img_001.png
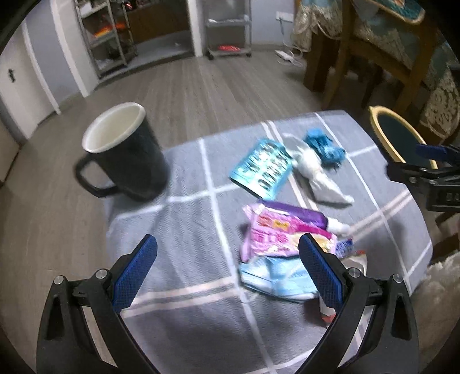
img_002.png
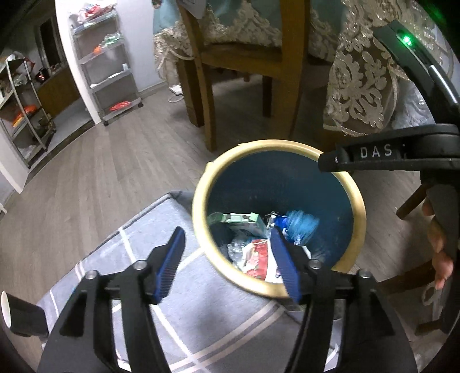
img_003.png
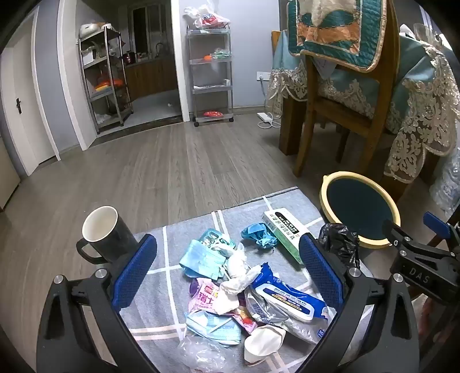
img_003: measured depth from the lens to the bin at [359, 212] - 46.5 cm
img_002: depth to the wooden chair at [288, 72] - 26.6 cm
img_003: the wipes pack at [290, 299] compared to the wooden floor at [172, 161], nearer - The wipes pack
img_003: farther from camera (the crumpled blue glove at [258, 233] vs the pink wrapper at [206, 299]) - The crumpled blue glove
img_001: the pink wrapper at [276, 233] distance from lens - 17.7 cm
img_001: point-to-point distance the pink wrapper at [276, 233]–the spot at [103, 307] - 16.7 cm
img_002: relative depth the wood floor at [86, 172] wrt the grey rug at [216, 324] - 55.9 cm
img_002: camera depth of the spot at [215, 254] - 19.6 cm
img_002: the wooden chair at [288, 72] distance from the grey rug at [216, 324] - 41.8 cm
